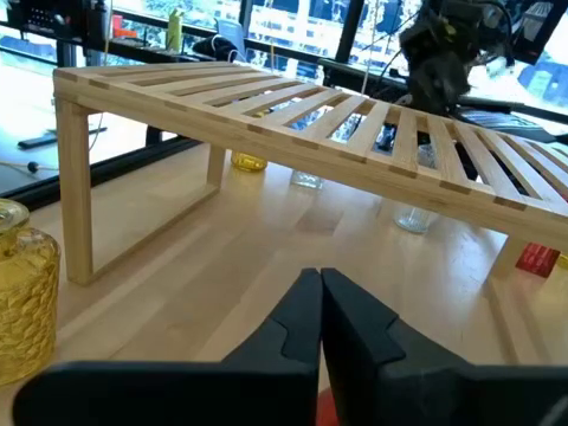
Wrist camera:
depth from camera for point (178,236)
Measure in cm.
around 40.3 cm
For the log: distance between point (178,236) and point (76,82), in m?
around 0.199 m
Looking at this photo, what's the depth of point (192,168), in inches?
around 22.6 in
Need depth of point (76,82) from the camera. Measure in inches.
around 9.2 in
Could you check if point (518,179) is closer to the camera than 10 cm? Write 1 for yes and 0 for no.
0
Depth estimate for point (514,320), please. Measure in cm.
around 39.3 cm
